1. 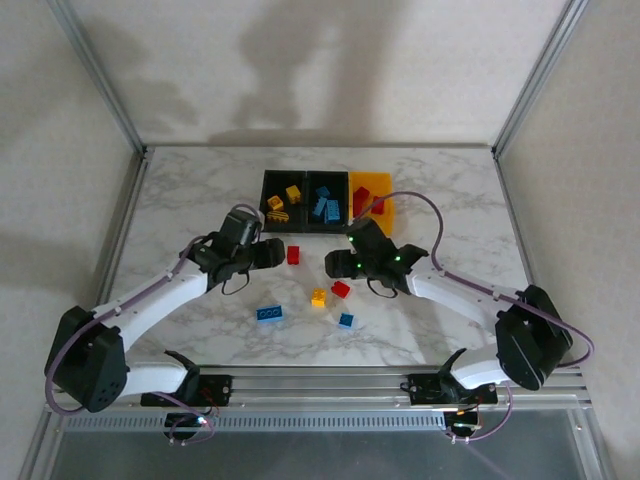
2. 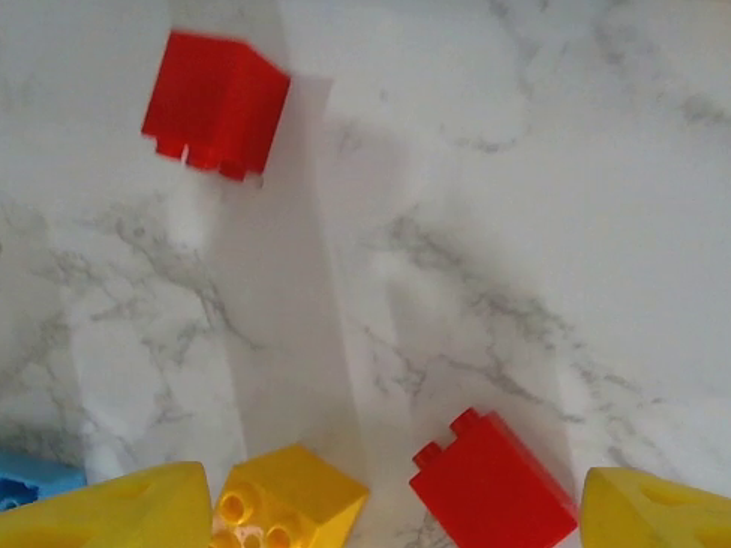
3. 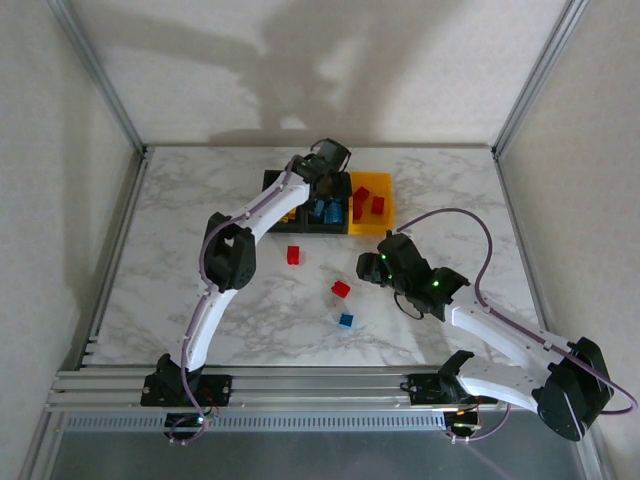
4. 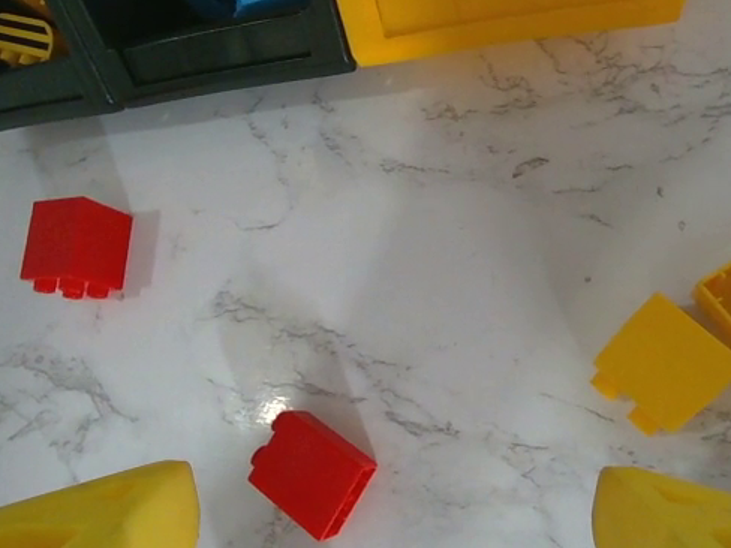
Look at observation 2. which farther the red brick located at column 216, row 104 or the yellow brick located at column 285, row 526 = red brick
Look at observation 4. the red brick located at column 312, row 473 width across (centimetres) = 4
